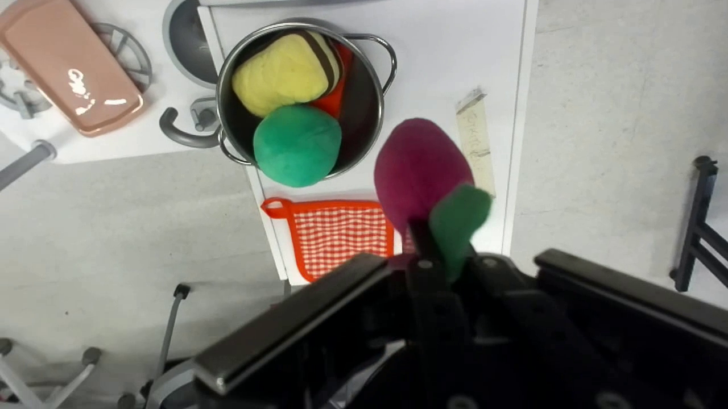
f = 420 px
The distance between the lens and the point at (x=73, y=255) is 59.1 in.
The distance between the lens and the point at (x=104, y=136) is 30.3 in.
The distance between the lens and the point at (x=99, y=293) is 63.0 in.
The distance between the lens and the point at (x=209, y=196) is 53.3 in.
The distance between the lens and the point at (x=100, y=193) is 53.4 in.
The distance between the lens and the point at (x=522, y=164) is 50.1 in.
